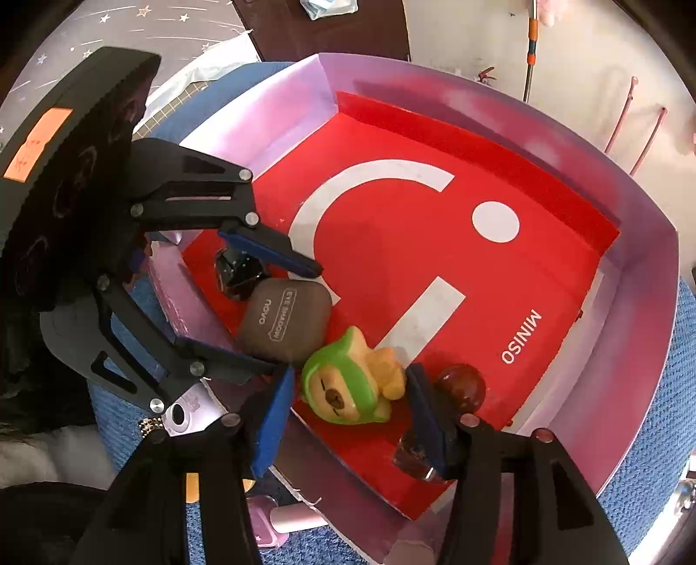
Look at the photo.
**Estimate the true distance between point (482, 147) and point (119, 335). Roughly is fine.**
It's about 0.36 meters.

**Estimate the true distance between point (322, 483) and point (197, 131). Roughly is fine.**
It's about 0.26 meters.

**Estimate the true distance between point (395, 364) and point (455, 207). Roughly is fine.**
It's about 0.12 meters.

**How far off is point (322, 483) from whoever took this picture? Roughly is fine.**
It's 0.11 meters away.

**Depth reading at point (482, 147)? Roughly is fine.**
0.14 meters, roughly.

**Check: point (119, 335) nearer than 0.09 meters to camera? (yes/no)**
no

**Looking at this photo, would you say point (395, 364) is nearer to the camera than point (455, 207)? (yes/no)**
yes

**How far does point (290, 304) lie from the point of view of this shot? Roughly is fine.**
Looks like 0.14 meters.

